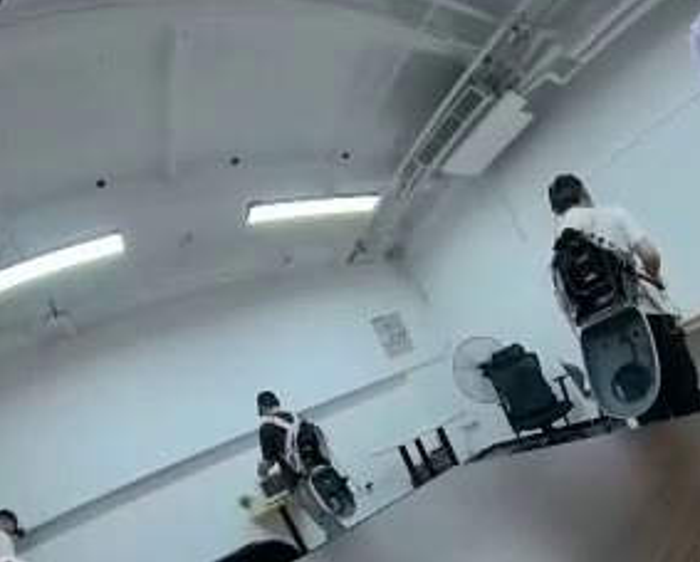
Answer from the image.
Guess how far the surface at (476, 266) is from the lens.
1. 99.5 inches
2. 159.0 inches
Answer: 2
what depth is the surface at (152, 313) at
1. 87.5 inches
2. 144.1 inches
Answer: 2
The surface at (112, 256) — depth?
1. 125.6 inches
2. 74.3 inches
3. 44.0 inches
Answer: 1
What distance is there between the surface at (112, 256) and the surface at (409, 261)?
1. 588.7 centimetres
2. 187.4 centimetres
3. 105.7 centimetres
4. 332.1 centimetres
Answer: 4
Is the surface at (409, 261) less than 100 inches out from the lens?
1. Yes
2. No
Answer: 2
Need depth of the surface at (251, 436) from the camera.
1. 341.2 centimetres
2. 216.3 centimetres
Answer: 1
